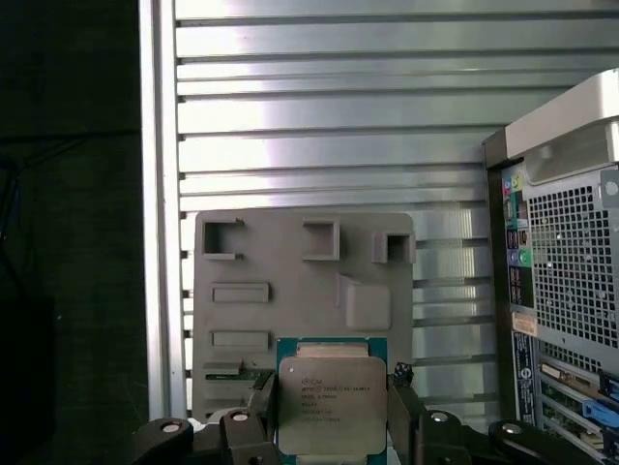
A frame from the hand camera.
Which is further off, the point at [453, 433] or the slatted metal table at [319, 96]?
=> The slatted metal table at [319, 96] lies farther out.
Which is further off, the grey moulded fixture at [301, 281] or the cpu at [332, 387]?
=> The grey moulded fixture lies farther out.
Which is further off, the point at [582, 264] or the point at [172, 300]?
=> The point at [172, 300] lies farther out.
